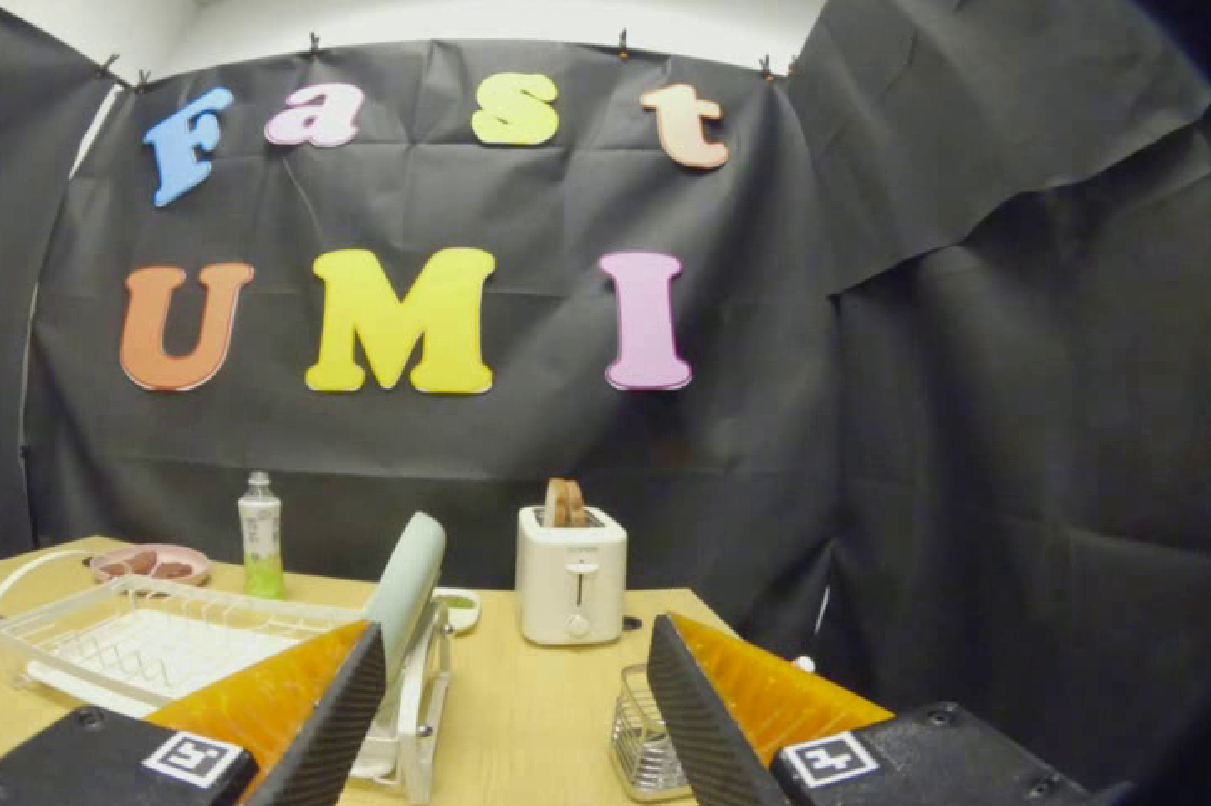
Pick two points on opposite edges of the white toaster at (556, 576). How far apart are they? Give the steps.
True size ≈ 12.3 cm
Edge pixels: (516, 576), (624, 576)
Size in the image = 624 − 516 = 108 px
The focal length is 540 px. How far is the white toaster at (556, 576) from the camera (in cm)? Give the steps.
Depth = focal length × true size ÷ size in the image = 540 × 12.3 ÷ 108 = 61.5 cm
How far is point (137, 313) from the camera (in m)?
0.871
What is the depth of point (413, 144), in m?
0.926
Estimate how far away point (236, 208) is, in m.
0.898
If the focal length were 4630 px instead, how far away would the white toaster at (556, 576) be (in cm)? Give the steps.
Depth = focal length × true size ÷ size in the image = 4630 × 12.3 ÷ 108 = 527.3 cm
